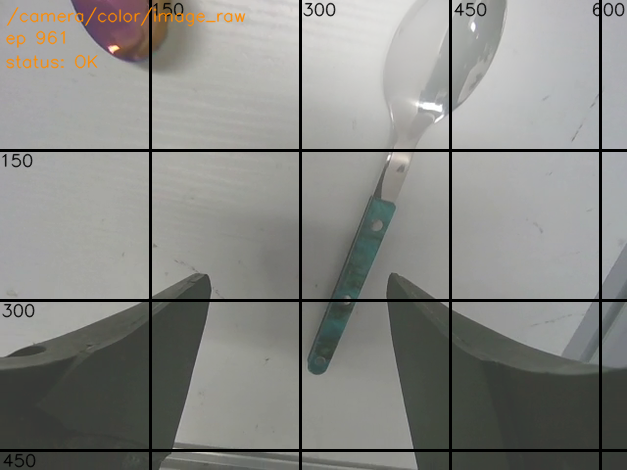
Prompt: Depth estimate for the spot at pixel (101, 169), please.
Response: 184 mm

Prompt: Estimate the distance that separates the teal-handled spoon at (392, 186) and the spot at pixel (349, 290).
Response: 59 mm

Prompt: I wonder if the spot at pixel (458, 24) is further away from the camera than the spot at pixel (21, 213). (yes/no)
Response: no

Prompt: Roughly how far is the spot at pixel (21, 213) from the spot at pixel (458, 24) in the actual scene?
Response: 219 mm

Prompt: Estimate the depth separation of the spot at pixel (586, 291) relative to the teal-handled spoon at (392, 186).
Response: 35 mm

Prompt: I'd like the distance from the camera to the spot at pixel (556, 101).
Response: 175 mm

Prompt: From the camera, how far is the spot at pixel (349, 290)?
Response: 203 mm

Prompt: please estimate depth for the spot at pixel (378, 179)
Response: 184 mm

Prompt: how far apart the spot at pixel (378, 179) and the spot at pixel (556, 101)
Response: 89 mm

